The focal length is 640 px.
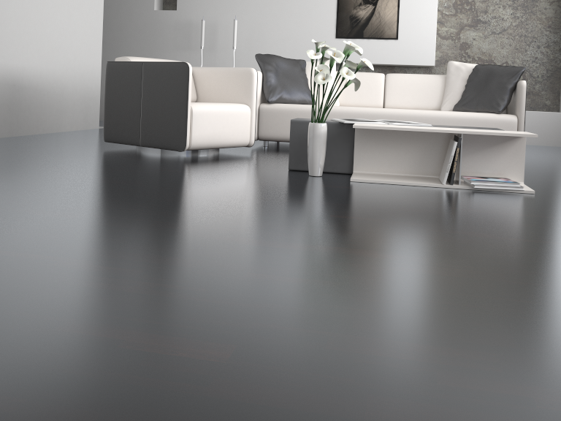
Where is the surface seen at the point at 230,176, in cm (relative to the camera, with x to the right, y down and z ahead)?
(-28, -19, 360)

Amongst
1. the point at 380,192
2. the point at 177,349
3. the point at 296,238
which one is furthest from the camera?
the point at 380,192

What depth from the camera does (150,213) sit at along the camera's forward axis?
96.7 inches

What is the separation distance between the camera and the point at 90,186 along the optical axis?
301 centimetres

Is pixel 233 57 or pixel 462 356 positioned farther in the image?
pixel 233 57

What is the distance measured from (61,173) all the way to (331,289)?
2210mm

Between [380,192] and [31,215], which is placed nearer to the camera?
[31,215]

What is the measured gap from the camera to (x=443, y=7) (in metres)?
7.60

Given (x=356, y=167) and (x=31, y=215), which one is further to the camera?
(x=356, y=167)

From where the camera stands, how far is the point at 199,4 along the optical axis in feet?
25.9

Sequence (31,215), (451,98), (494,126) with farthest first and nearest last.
1. (451,98)
2. (494,126)
3. (31,215)

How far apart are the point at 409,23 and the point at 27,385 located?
280 inches

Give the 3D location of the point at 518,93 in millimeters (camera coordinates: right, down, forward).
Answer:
(1919, -934, 5153)

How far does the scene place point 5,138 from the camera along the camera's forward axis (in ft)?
17.3

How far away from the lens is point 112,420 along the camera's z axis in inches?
38.4

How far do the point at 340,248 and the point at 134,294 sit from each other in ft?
2.47

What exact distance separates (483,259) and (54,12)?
16.7 ft

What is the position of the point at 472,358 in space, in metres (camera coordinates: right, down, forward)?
(0.36, 0.27, 1.27)

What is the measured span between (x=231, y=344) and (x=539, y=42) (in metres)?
7.29

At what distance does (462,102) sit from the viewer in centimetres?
552

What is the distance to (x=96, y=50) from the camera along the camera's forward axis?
667cm

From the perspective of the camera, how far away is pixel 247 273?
5.70 feet

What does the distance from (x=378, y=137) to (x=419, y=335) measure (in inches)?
101
